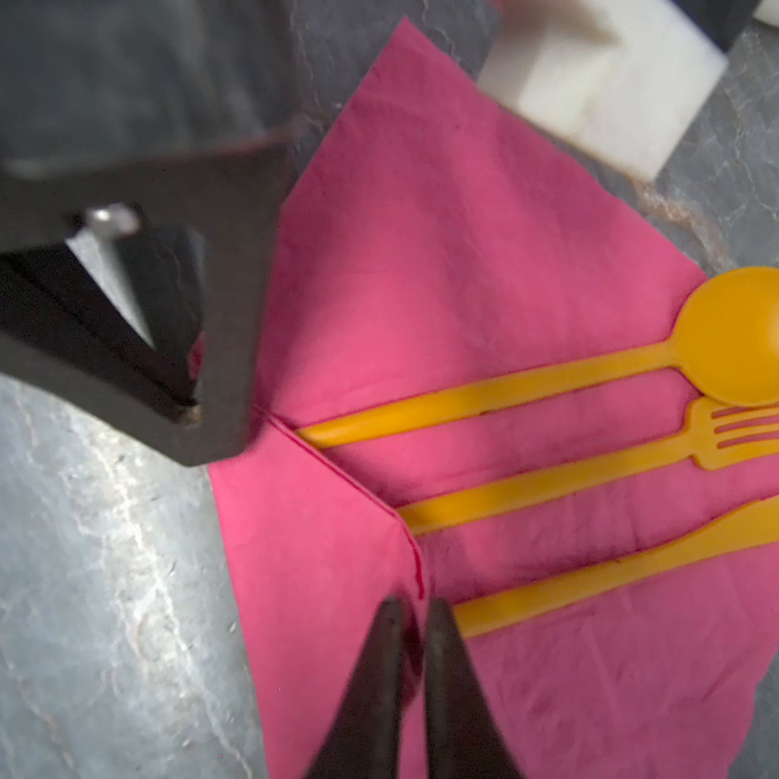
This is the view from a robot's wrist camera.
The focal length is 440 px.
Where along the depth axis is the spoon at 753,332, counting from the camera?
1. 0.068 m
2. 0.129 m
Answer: 2
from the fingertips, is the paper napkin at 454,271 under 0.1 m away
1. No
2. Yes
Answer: 2
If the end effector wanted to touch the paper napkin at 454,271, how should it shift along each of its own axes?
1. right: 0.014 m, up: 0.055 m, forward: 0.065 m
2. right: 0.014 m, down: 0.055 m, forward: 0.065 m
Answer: 1
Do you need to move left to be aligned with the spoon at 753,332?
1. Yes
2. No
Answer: 2
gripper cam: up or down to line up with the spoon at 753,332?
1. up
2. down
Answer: 1
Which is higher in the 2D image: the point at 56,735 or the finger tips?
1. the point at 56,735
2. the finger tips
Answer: 2
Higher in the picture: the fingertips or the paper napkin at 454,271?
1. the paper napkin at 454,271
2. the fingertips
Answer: 1
